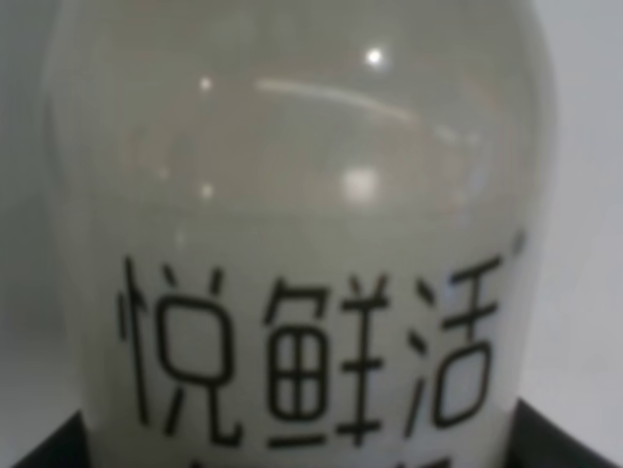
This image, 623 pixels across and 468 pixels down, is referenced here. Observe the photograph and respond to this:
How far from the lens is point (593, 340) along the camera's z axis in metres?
0.182

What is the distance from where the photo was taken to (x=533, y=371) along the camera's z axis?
18.0 cm

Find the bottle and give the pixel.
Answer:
(303,245)

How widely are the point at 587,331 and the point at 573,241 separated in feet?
0.091

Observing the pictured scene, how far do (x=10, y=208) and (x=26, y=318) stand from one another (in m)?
0.032

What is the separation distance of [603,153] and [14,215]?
0.575 ft

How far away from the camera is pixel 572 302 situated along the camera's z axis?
182mm

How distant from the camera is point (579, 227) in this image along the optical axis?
0.183m

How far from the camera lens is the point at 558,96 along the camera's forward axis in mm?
182

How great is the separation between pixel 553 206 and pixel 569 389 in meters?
0.055

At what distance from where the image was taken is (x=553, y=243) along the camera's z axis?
0.597 feet

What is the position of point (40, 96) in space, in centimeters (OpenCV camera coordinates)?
(-7.8, -4.2, 16.9)

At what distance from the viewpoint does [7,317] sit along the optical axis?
6.79 inches

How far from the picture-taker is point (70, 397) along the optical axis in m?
0.174

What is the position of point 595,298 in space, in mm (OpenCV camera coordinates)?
(84, 16, 183)
